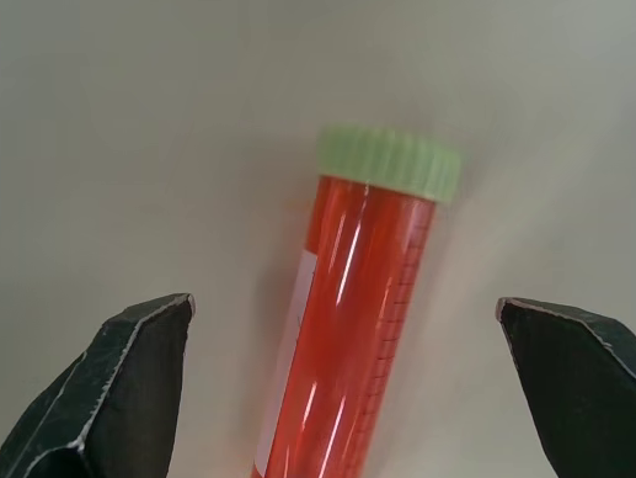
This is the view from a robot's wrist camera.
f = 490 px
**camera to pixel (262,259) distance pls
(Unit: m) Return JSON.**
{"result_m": 0.134}

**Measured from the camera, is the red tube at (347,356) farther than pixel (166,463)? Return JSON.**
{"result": true}

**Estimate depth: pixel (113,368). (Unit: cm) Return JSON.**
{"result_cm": 6.4}

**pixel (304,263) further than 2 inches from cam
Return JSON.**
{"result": true}

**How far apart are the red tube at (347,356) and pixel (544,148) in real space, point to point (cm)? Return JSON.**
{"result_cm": 7.8}

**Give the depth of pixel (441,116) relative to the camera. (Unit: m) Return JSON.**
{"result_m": 0.132}

